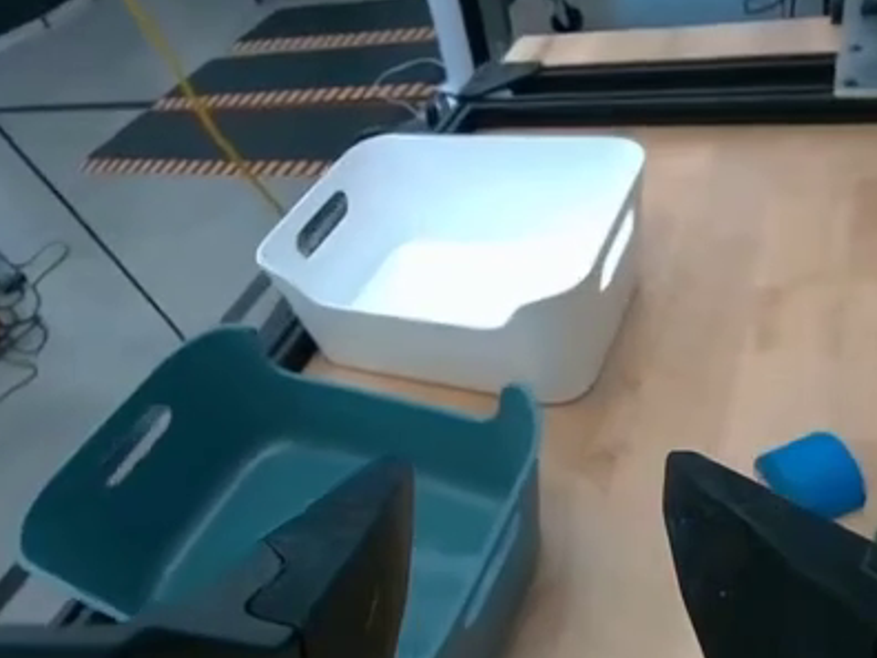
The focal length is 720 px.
1. Suppose you drive the end effector forward by 11 centimeters. Would you still come up short of the teal tray near x=235, y=437?
yes
2. right of the claw: the teal tray near x=235, y=437?
no
